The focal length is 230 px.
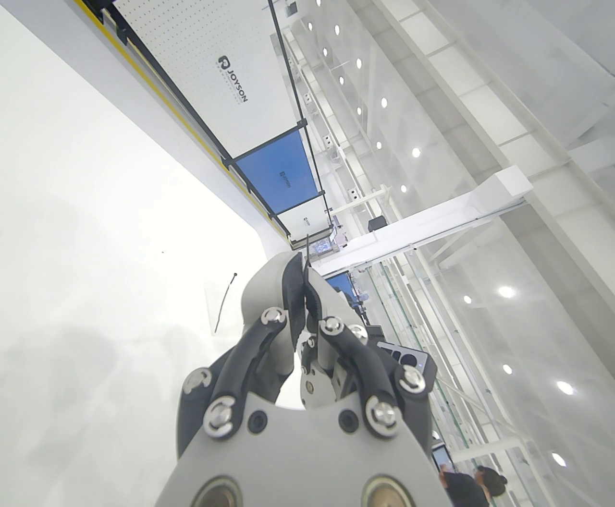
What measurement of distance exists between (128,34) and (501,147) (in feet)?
10.74

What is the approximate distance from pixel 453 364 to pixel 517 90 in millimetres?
4437

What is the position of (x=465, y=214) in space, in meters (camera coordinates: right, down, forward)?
(1.817, -0.591, 2.419)

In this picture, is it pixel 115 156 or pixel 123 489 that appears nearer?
pixel 123 489

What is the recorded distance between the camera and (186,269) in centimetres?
32.0

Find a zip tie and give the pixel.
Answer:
(307,255)

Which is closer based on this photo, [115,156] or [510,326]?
[115,156]

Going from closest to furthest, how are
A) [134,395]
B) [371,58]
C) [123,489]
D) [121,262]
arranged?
1. [123,489]
2. [134,395]
3. [121,262]
4. [371,58]

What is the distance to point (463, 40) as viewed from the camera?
2348 millimetres

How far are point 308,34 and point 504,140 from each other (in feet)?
17.74

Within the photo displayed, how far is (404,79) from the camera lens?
10.474 feet

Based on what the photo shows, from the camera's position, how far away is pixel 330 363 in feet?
0.30

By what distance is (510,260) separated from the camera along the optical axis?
2.64m

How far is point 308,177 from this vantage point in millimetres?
2305

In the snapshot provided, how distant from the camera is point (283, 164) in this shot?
2167 mm

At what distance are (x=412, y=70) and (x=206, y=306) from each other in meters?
4.24

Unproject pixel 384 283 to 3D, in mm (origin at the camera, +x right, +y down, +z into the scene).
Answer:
(1825, 369, 4898)

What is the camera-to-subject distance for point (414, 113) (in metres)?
3.22
